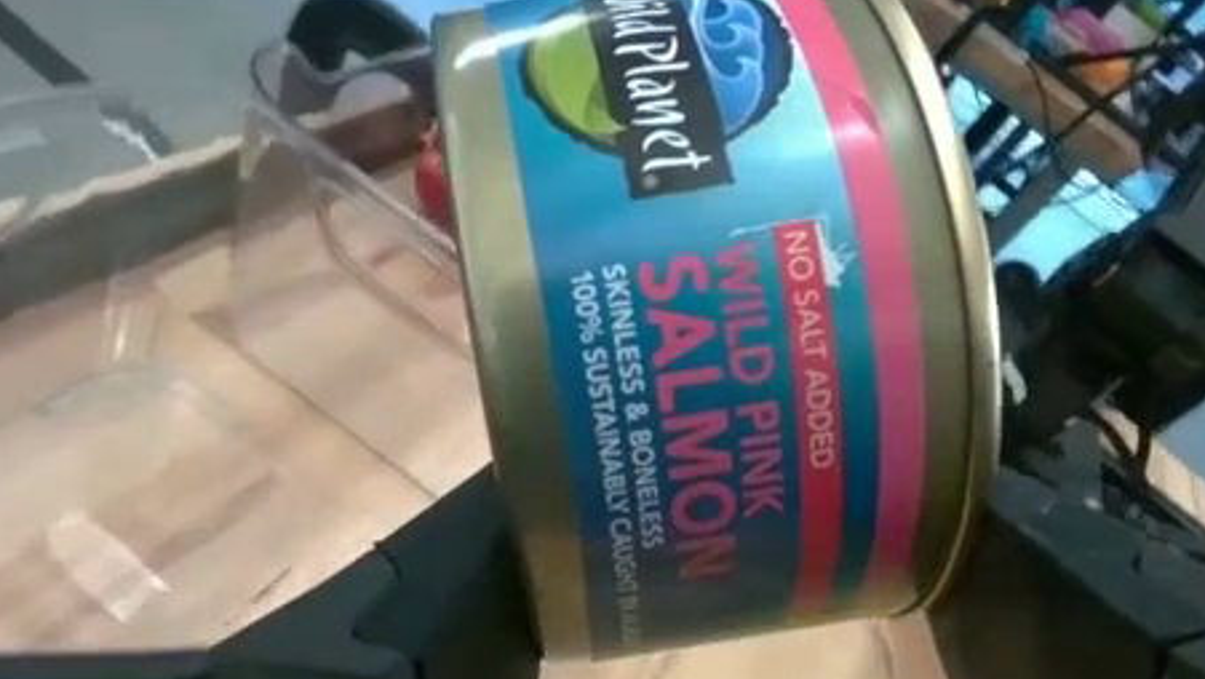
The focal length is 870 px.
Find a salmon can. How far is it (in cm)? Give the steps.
Location: (709, 292)
Opposite edges: (472, 328), (984, 249)
Size in the image = sqrt((984 - 472)^2 + (328 - 249)^2) = 518 px
Physical size ≈ 4.3 cm
Depth = focal length * physical size / size in the image = 870 * 4.3 / 518 = 7.2 cm
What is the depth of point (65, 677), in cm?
3.4
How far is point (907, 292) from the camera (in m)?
0.071
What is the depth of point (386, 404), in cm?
33.1
